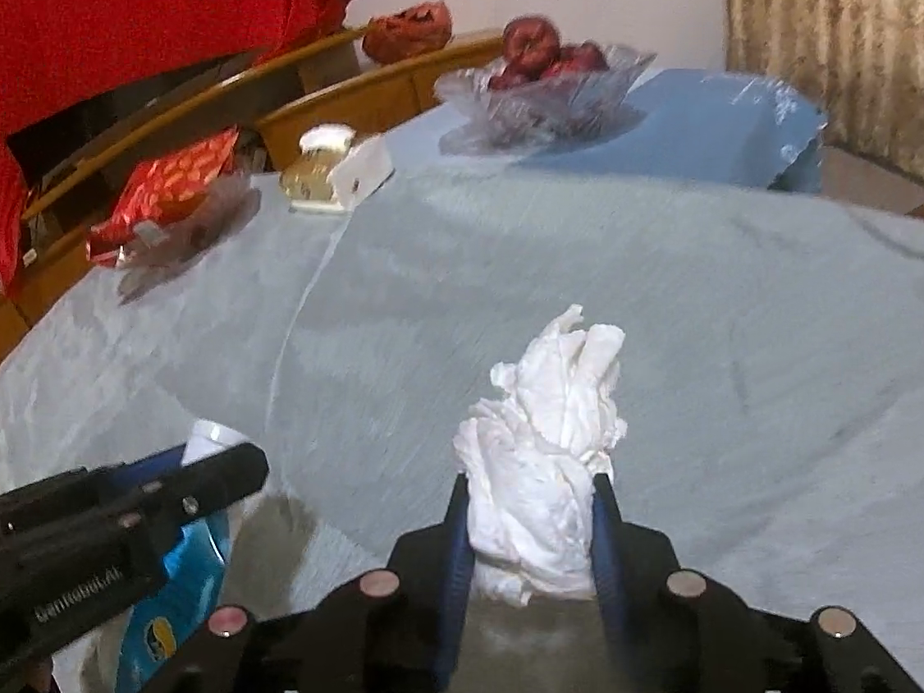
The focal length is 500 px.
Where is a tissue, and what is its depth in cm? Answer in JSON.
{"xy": [532, 451], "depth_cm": 10.9}
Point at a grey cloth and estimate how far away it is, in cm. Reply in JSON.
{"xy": [843, 398], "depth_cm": 20.5}
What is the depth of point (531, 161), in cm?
50.0
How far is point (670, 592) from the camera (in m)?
0.074
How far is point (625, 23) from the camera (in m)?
1.636
